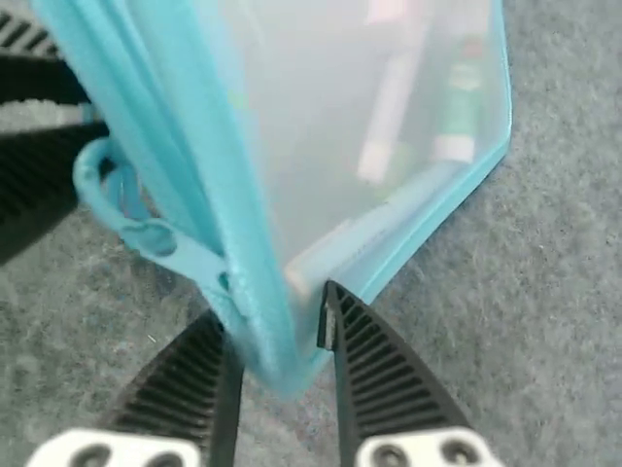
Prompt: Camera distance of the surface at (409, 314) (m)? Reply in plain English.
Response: The scene depth at the surface at (409, 314) is 0.213 metres.

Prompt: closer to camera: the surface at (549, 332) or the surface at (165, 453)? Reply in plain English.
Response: Comparing how far the surface at (549, 332) and the surface at (165, 453) are from the camera, the nearer is the surface at (165, 453).

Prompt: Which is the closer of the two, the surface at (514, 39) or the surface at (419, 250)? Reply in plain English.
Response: Depth-wise, of the surface at (514, 39) and the surface at (419, 250), the nearer is the surface at (419, 250).

